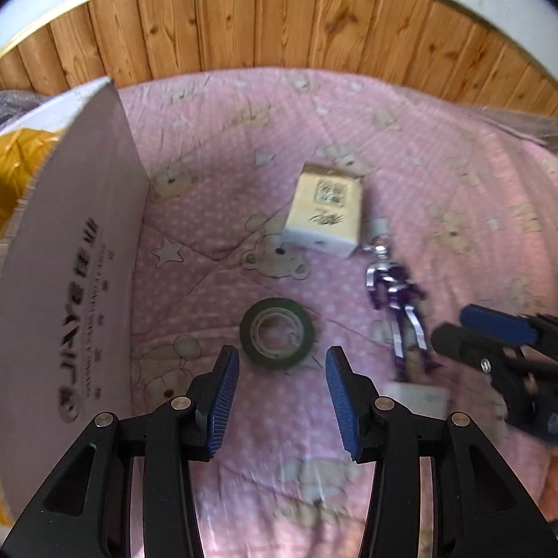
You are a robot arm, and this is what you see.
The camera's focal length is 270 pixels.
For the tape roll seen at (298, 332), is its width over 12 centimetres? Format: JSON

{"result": false}

